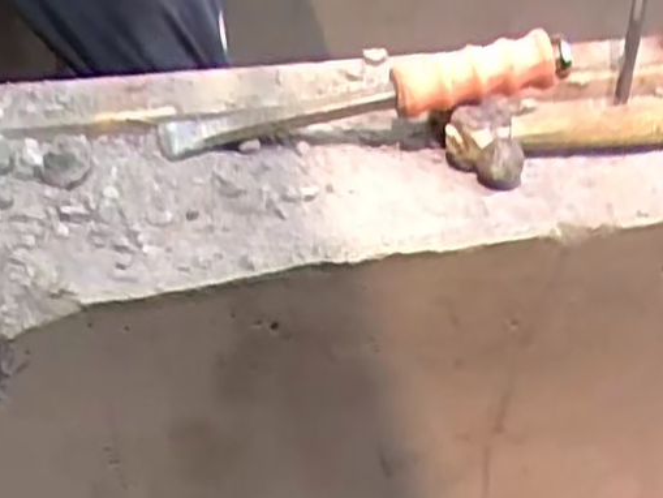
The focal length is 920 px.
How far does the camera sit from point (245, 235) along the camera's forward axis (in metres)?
0.46

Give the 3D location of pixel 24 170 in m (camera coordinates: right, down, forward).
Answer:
(-0.164, -0.042, 0.497)

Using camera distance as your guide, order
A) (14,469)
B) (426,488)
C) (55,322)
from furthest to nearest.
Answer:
(426,488) → (14,469) → (55,322)

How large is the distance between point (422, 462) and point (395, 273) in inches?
5.80

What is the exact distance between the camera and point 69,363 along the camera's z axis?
0.43 meters

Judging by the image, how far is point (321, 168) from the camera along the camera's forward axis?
0.51 metres

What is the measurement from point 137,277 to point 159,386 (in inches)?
2.33

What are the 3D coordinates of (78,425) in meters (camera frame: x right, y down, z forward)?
(-0.123, 0.086, 0.455)

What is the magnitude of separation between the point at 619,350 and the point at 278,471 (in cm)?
20.9

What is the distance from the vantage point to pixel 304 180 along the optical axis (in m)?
0.50

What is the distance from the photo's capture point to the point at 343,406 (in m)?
0.50

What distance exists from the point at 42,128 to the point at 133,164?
0.06m

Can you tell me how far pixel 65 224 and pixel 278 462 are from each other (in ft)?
0.57

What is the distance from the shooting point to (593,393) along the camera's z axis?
1.822 feet

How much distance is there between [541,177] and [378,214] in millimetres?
99

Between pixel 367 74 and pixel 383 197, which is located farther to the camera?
pixel 367 74

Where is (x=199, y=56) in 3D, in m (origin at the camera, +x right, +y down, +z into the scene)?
(-0.128, -0.188, 0.906)

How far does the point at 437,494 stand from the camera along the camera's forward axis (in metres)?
0.57

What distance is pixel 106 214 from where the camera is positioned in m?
0.46

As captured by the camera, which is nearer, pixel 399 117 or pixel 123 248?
pixel 123 248

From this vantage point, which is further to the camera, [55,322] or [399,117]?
[399,117]

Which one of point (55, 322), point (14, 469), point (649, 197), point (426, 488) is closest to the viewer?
point (55, 322)

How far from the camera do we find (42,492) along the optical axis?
1.549 ft
